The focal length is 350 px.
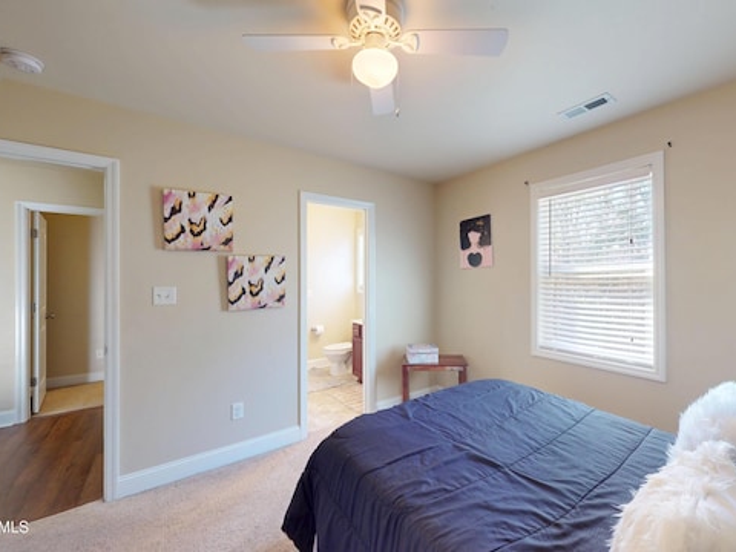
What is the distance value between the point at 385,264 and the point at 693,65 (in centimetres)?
258

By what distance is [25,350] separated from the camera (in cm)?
358

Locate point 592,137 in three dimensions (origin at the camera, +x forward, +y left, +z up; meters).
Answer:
(2.35, -1.64, 1.01)

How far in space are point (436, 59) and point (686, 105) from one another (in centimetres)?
158

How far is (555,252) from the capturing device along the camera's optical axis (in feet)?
8.74

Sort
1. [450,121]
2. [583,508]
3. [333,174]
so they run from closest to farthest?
[583,508], [450,121], [333,174]

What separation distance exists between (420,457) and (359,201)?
2438mm

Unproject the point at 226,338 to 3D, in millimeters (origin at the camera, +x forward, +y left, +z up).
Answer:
(2684, 1023, -461)

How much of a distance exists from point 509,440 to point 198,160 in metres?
2.62

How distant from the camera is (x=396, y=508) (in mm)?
1110

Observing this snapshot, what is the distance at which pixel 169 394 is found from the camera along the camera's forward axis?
2477 millimetres

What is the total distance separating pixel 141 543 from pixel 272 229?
203cm

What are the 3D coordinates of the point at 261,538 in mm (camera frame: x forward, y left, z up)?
(1890, 543, -1388)

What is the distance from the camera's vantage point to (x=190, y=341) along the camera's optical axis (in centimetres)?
256

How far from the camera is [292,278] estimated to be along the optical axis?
2.95m

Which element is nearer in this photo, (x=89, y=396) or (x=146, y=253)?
(x=146, y=253)

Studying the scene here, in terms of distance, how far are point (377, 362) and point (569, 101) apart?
2.65 m

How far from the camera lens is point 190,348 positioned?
2.55 m

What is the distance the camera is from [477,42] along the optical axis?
4.28 ft

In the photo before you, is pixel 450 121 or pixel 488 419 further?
pixel 450 121

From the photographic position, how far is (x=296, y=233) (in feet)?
9.70

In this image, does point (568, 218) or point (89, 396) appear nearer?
point (568, 218)

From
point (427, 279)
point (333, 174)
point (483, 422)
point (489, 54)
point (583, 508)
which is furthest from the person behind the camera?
point (427, 279)
